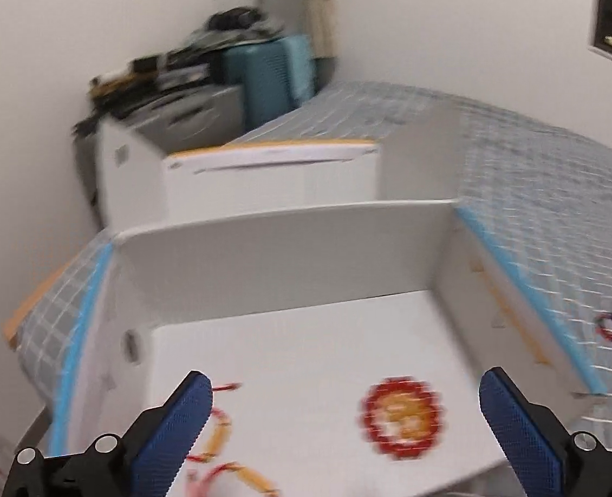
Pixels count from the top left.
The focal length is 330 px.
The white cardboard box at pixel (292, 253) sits 312 millimetres from the camera.
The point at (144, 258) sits 284 millimetres from the camera.
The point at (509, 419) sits 72 millimetres from the camera.
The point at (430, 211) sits 308 millimetres from the camera.
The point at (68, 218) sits 746 millimetres from the camera.
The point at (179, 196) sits 485 millimetres from the camera.
